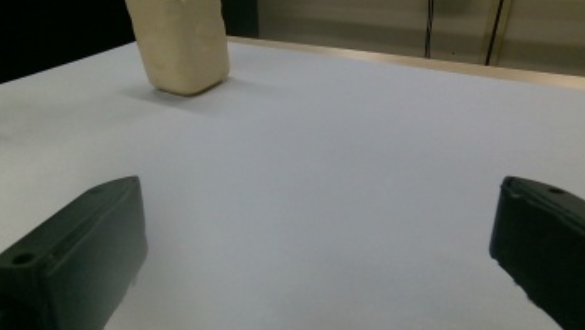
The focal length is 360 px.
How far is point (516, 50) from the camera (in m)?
1.294
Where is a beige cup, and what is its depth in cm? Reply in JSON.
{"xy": [175, 15], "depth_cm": 35.9}
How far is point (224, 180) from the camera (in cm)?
26.9
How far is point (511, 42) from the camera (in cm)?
128.8
